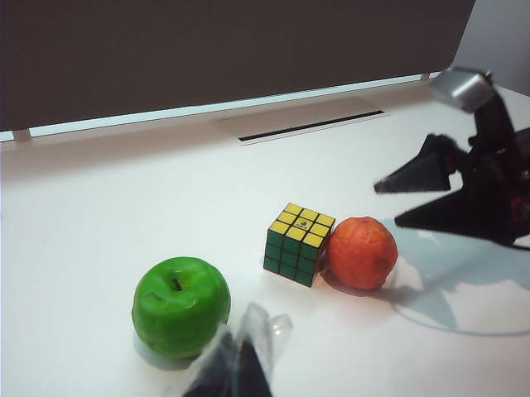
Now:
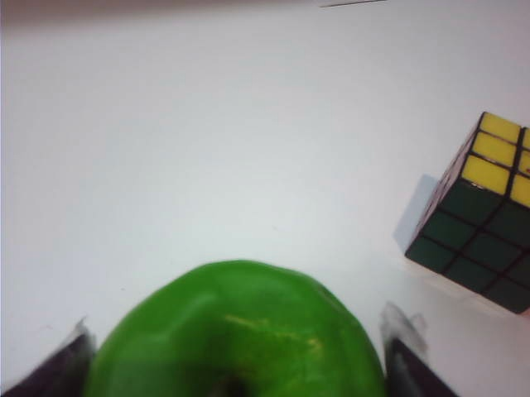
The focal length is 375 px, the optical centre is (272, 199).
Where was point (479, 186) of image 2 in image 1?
[275, 232]
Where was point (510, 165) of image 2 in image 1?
[290, 223]
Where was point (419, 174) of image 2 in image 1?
hidden
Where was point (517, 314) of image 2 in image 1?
[309, 287]
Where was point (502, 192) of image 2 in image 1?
[283, 233]
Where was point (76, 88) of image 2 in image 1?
[103, 201]
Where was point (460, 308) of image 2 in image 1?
[283, 287]
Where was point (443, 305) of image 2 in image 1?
[276, 286]
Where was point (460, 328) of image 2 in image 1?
[282, 294]
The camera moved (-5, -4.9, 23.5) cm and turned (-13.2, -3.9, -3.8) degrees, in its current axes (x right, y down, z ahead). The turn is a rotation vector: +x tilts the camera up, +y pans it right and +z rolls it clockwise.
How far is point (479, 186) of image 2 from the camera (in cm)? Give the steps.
In image 1: (275, 232)
Lens distortion: small
Without the rotation = (275, 232) rotated by (13.2, 3.9, 3.8) degrees = (301, 146)
Disparity in x = 301 - 479 = -178 px
Pixels from centre = 301 - 272 = 29 px
Depth = (focal length * move right - pixels from centre * move ahead) / disparity = (375 * (-5) - 29 * 23.5) / (-178) = (-1875 - 681.5) / (-178) = -2556.5 / (-178) = 14.4 cm
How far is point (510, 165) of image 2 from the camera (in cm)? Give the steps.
In image 1: (290, 223)
Lens distortion: small
Without the rotation = (290, 223) rotated by (13.2, 3.9, 3.8) degrees = (317, 138)
Disparity in x = 317 - 510 = -193 px
Pixels from centre = 317 - 272 = 45 px
Depth = (focal length * move right - pixels from centre * move ahead) / disparity = (375 * (-5) - 45 * 23.5) / (-193) = (-1875 - 1057.5) / (-193) = -2932.5 / (-193) = 15.2 cm
